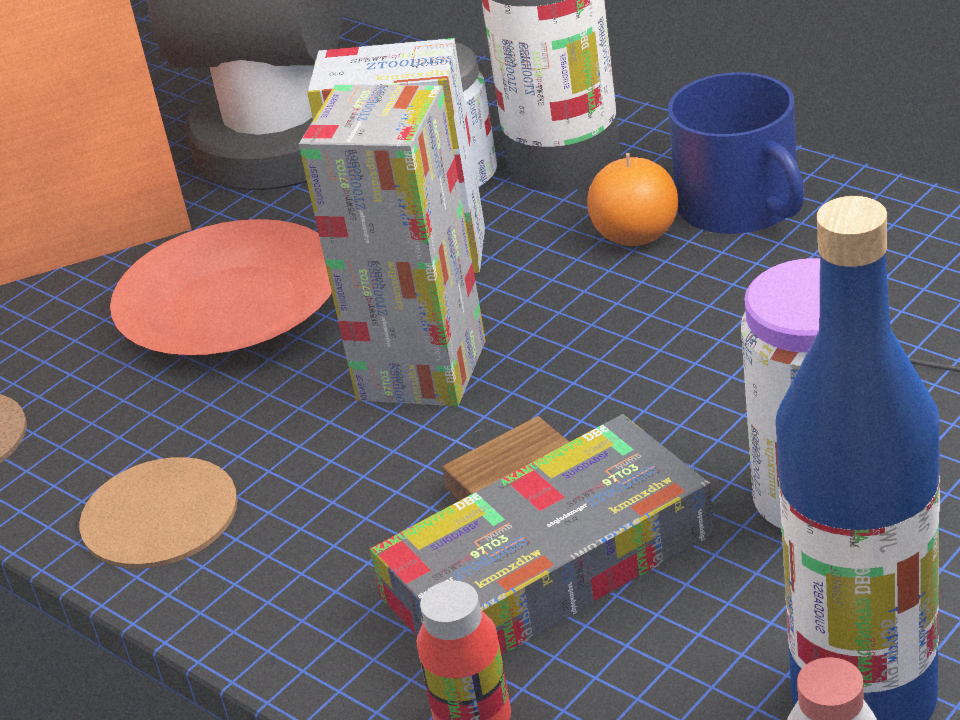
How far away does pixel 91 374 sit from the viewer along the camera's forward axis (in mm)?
1351

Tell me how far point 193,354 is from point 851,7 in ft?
7.456

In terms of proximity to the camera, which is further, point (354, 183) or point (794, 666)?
point (354, 183)

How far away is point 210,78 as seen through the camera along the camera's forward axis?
5.510ft

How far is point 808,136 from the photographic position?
302.7 centimetres

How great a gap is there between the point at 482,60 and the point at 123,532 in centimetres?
60.6

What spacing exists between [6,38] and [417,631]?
547mm

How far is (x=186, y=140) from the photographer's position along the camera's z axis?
159.8 centimetres

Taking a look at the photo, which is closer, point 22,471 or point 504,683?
point 504,683

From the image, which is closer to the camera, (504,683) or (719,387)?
(504,683)

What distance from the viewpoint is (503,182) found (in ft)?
4.849

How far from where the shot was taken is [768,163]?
4.431 feet

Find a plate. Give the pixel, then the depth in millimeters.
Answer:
(222, 287), 1408 millimeters

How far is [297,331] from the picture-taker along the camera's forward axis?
1.358 metres

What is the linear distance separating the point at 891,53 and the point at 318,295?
2052 mm

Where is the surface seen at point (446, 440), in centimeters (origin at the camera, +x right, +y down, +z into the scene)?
(-2.1, 5.1, 123.9)

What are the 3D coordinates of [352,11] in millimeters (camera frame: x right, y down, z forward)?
(-236, -646, 3592)

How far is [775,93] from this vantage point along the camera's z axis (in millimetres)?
1388
